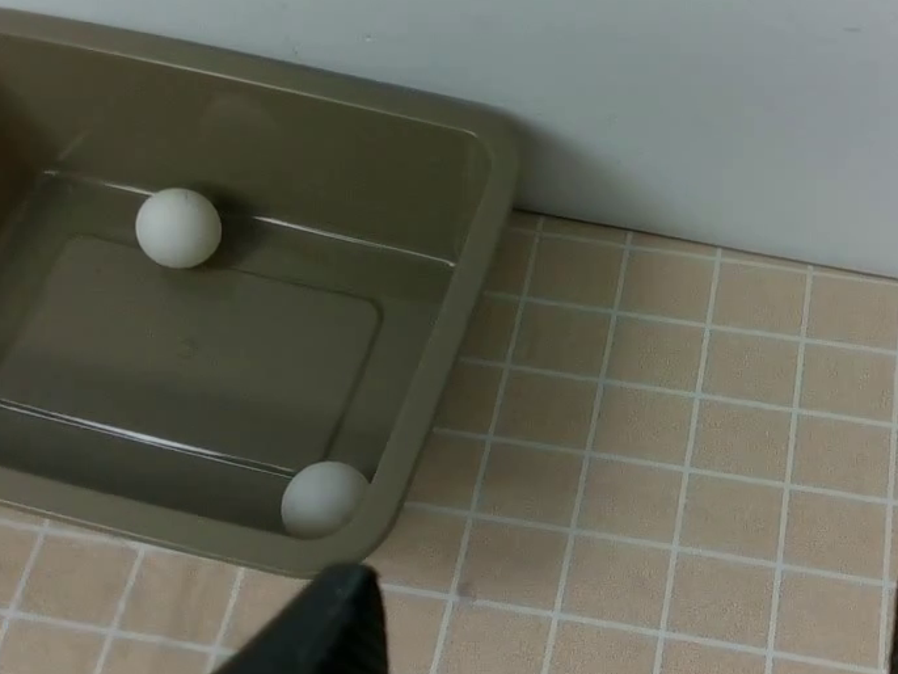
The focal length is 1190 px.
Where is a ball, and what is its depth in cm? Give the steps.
Location: (176, 226)
Opposite edges: (178, 188), (178, 268)
Apparent size = 268 - 188 = 80 px
True size ~ 4.0 cm
Distance = focal length * true size / apparent size = 1190 * 4.0 / 80 = 59.5 cm
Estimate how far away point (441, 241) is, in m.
0.608
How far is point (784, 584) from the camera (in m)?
0.534
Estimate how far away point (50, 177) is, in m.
0.642
